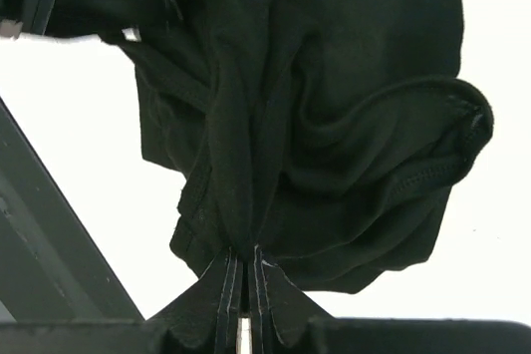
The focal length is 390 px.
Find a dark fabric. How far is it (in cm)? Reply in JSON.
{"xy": [319, 122], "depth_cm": 21.2}
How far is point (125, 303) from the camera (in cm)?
36.7
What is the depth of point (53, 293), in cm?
37.6
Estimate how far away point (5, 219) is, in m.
0.352
